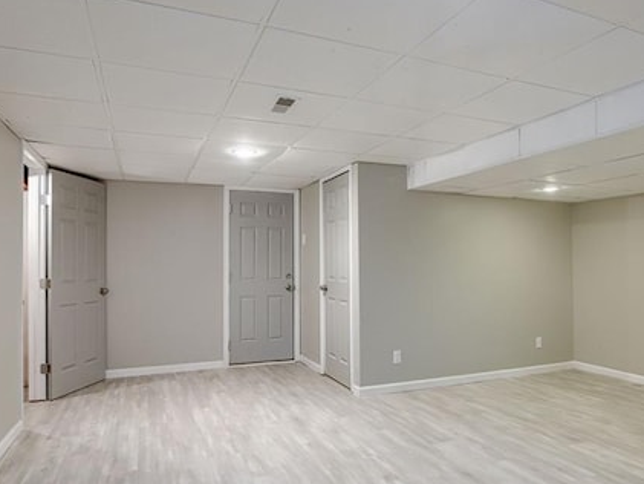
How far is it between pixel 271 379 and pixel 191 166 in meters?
2.45

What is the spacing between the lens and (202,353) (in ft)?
20.6

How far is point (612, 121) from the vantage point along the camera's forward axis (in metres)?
2.79

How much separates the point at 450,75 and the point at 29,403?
4.71 metres

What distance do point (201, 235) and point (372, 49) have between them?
14.5 ft

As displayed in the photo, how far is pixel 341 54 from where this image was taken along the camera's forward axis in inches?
95.8

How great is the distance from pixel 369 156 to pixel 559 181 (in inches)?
69.5

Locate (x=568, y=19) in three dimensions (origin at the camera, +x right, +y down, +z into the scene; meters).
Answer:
(1.02, -0.92, 2.00)

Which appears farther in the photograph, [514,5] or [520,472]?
[520,472]

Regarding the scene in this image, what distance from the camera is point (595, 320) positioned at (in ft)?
18.1

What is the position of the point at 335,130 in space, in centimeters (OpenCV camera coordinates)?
(12, -81, 373)

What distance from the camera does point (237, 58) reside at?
253cm

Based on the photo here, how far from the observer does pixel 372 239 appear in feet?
16.2

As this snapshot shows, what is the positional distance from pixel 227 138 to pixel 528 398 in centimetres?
358

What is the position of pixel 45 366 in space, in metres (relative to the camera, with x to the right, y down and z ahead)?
(-2.58, 1.19, 5.00)

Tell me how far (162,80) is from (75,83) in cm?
48

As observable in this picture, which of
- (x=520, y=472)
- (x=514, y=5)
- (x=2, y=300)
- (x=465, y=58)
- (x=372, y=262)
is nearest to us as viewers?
(x=514, y=5)

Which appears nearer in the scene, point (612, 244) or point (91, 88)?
point (91, 88)

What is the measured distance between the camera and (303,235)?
653cm

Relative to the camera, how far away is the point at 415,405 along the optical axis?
441 cm

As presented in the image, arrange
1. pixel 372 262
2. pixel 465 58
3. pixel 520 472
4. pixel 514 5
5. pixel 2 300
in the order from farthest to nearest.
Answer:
pixel 372 262, pixel 2 300, pixel 520 472, pixel 465 58, pixel 514 5

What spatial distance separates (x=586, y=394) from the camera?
15.0 ft

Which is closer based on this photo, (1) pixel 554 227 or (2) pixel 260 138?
(2) pixel 260 138
